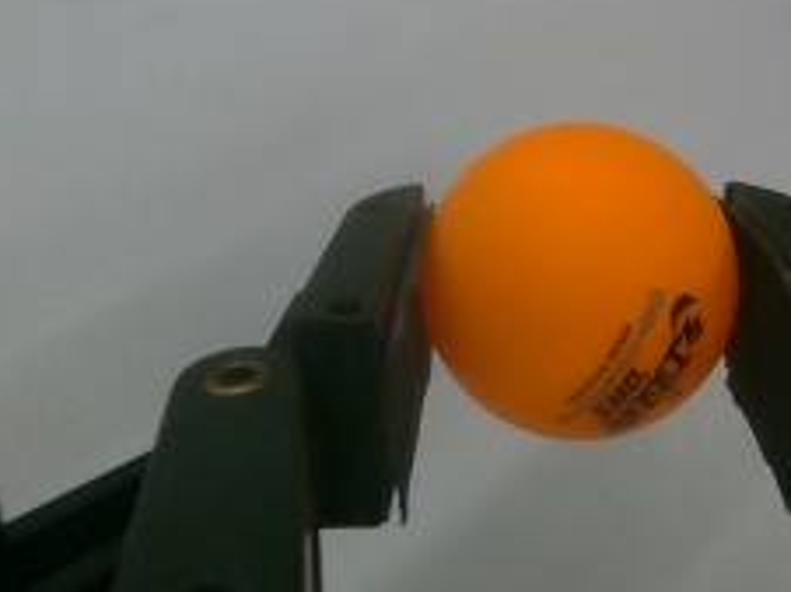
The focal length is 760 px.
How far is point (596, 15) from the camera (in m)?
0.284
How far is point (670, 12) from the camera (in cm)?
29.3
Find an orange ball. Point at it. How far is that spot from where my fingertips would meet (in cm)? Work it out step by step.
Where the fingertips would meet: pixel (565, 250), depth ≈ 11.4 cm
Orange ball: pixel (579, 257), depth ≈ 6.9 cm
Ahead = object depth − fingertip depth = 6.9 − 11.4 = -4.5 cm
Right of the fingertips ≈ -0.2 cm
Down from the fingertips ≈ -0.2 cm
Total distance = √(ahead² + right² + down²) = √((-4.5)² + (-0.2)² + (-0.2)²) = 4.5 cm
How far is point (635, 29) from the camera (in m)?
0.283
